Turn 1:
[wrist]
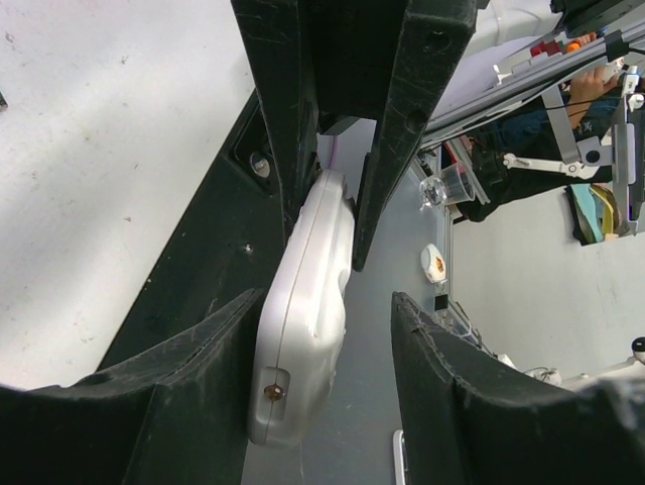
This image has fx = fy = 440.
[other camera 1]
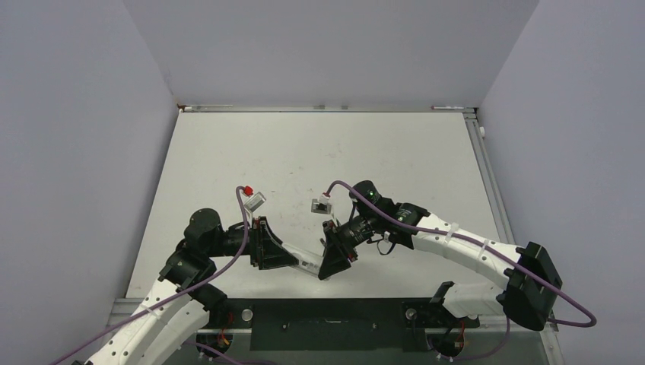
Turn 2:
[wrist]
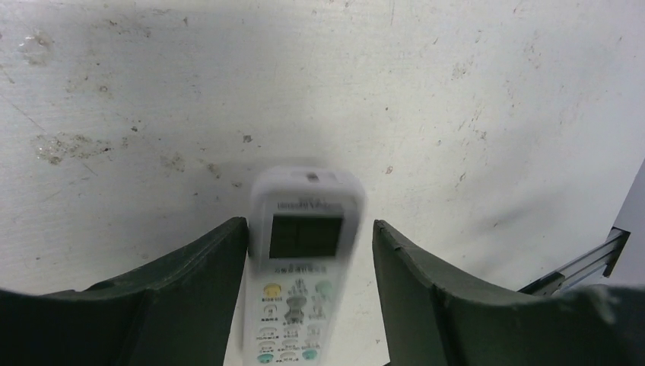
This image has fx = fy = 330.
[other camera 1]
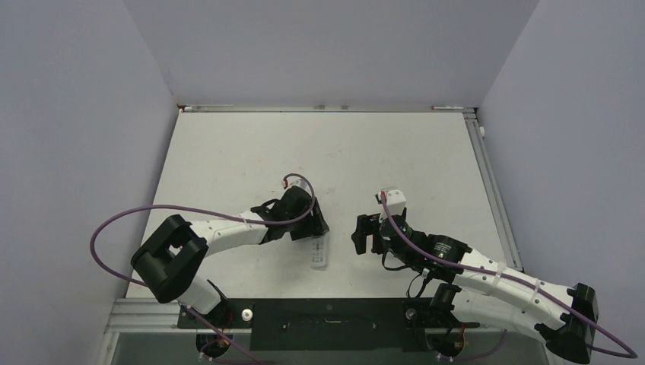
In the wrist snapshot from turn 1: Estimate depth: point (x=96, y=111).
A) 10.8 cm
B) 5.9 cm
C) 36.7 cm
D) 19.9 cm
C) 36.7 cm
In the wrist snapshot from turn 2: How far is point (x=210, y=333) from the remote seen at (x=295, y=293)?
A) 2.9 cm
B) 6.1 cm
B) 6.1 cm
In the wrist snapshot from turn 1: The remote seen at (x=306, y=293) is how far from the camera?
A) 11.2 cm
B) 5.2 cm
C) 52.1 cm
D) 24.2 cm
A) 11.2 cm
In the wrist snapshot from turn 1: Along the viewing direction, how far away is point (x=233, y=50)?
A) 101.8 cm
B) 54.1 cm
B) 54.1 cm
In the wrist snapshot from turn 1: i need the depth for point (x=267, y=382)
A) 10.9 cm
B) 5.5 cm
A) 10.9 cm
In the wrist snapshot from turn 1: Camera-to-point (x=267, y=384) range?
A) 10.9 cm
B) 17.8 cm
A) 10.9 cm
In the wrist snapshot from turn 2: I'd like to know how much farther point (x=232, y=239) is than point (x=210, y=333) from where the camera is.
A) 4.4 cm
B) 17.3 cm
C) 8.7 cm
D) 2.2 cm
D) 2.2 cm
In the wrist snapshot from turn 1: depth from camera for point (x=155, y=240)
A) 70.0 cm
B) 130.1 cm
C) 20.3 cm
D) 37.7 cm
D) 37.7 cm
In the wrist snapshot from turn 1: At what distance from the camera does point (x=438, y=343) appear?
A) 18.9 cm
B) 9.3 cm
B) 9.3 cm
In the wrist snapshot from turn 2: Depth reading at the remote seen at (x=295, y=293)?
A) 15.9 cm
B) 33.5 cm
A) 15.9 cm
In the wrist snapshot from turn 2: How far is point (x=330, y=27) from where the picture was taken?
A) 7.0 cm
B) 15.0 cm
B) 15.0 cm
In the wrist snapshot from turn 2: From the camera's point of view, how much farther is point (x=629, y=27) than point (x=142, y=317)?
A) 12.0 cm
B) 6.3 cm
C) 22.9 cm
C) 22.9 cm
